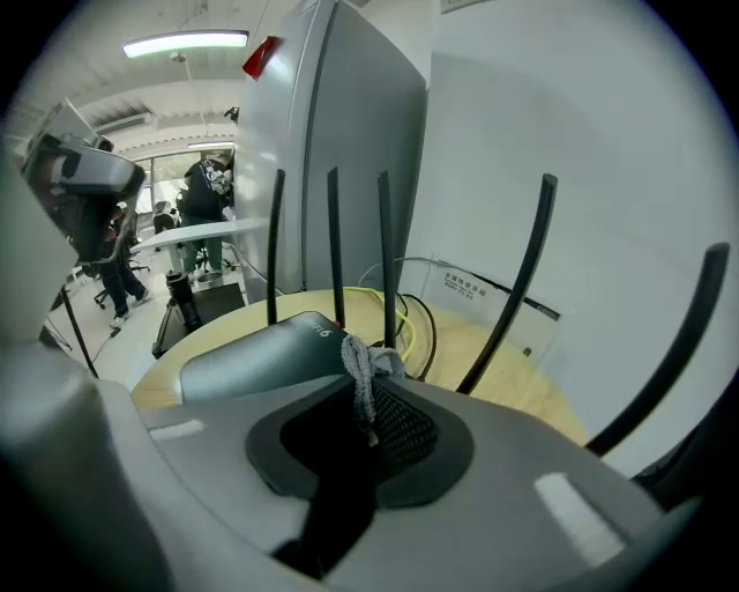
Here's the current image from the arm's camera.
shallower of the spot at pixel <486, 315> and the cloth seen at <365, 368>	the cloth seen at <365, 368>
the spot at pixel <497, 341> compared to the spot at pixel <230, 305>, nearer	the spot at pixel <497, 341>
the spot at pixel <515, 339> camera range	0.263 meters
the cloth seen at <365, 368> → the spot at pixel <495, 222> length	0.365 meters
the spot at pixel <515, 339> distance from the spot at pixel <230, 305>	0.905 meters
